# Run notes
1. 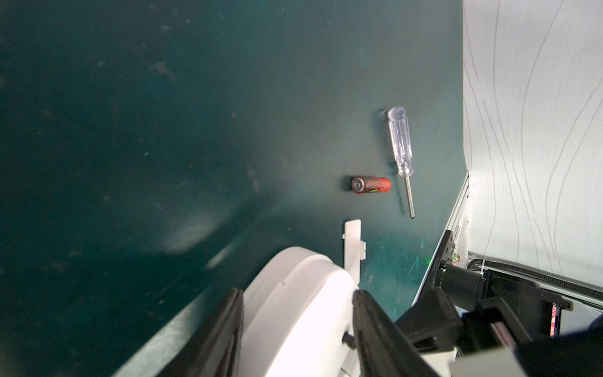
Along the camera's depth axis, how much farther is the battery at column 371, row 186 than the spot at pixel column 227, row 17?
0.085 m

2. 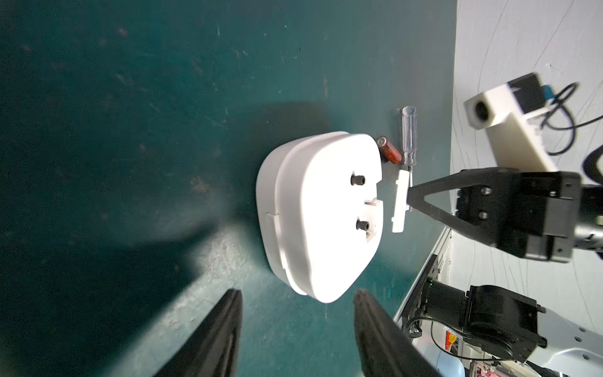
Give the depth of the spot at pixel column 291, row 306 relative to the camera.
0.153 m

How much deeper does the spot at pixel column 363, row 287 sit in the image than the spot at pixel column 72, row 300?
0.162 m

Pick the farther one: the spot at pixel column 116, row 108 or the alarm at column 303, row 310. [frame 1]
the alarm at column 303, row 310

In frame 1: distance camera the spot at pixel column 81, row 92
0.067 m

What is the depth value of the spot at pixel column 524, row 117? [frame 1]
0.433 m

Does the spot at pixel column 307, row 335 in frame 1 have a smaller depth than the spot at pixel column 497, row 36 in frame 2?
yes

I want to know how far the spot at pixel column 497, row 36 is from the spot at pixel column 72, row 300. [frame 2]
0.722 m

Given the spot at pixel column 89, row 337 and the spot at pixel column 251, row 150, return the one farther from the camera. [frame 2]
the spot at pixel column 251, row 150

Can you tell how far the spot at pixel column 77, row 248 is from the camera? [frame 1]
0.069 m

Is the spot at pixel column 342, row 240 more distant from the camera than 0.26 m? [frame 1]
no

